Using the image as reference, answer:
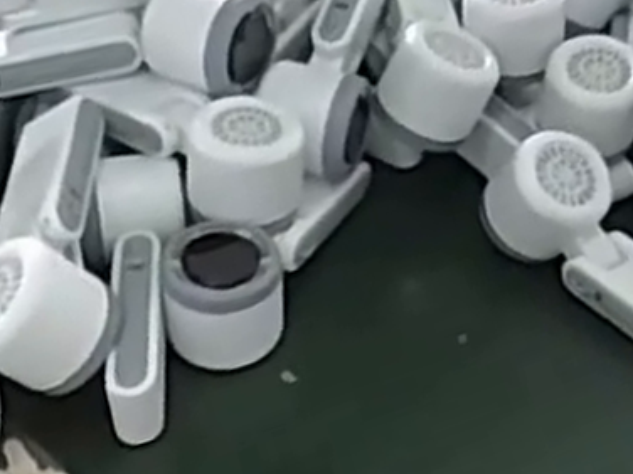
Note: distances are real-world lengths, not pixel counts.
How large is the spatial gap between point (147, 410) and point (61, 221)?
0.099 meters

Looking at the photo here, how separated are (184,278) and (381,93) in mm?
167

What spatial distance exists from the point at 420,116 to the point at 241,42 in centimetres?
10.8

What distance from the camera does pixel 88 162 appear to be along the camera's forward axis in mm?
649

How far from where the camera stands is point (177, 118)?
2.199ft

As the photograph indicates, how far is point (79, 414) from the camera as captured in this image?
61.7cm

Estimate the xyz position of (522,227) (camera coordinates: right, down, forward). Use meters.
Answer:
(0.111, -0.005, 0.673)

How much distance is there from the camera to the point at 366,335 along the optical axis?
2.288 ft

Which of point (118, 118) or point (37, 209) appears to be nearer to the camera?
point (37, 209)

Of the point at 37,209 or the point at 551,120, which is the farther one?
the point at 551,120

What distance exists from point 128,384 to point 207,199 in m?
0.114

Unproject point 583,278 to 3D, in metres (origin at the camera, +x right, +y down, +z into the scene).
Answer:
(0.141, 0.022, 0.660)

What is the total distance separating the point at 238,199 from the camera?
64.1cm

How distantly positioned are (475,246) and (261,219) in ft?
0.430

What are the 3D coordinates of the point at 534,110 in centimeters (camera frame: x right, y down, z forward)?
(12.8, -7.5, 73.2)

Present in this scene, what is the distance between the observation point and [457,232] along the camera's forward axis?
0.711 metres

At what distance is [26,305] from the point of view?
1.873 ft

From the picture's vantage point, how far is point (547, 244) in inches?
26.46

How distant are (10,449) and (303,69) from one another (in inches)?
10.18

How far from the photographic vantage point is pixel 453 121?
0.704 metres
